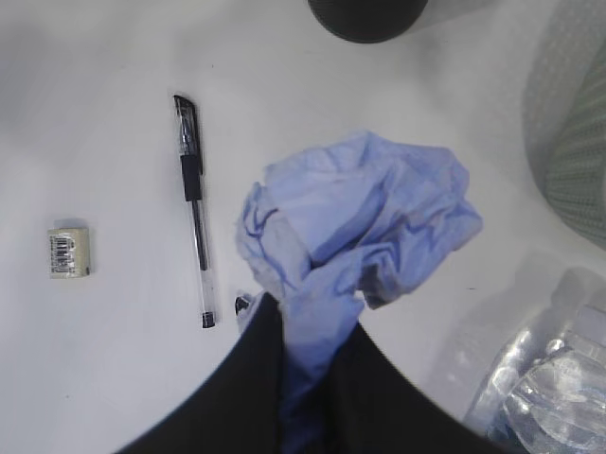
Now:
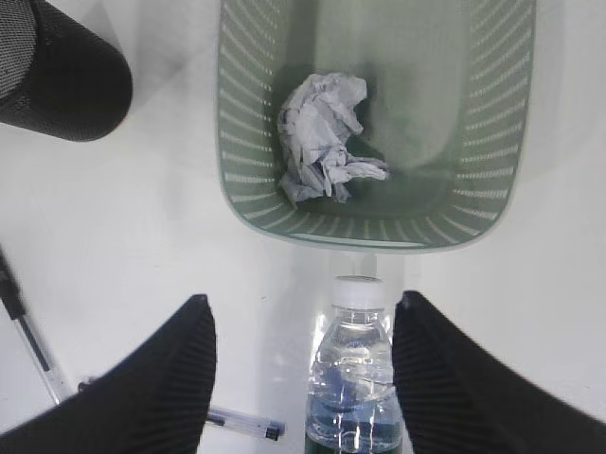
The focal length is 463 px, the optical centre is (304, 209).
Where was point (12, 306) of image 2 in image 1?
[190, 187]
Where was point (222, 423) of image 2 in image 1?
hidden
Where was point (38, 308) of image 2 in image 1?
[216, 199]
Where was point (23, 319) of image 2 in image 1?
[196, 203]
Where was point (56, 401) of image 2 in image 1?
[198, 304]
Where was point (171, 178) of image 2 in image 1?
[425, 122]
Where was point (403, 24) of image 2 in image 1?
out of view
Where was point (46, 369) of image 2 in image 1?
[203, 267]
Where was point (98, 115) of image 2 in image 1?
[398, 21]
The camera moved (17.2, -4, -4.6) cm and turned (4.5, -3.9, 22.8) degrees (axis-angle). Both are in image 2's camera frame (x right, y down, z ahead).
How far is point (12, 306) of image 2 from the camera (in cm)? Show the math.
Match in image 1: (190, 187)
Lens distortion: small
Without the rotation = (190, 187) rotated by (-4.5, 3.9, -22.8) degrees = (229, 262)
Disparity in x = 229 - 12 = 217 px
Pixels from centre = 229 - 304 = -75 px
Depth = (focal length * move right - pixels from centre * move ahead) / disparity = (463 * 17.2 - (-75) * (-4.6)) / 217 = (7963.6 - 345) / 217 = 7618.6 / 217 = 35.1 cm
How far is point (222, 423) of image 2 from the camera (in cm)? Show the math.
Match in image 1: hidden, so can't triangulate
Depth by eye: about 33.6 cm
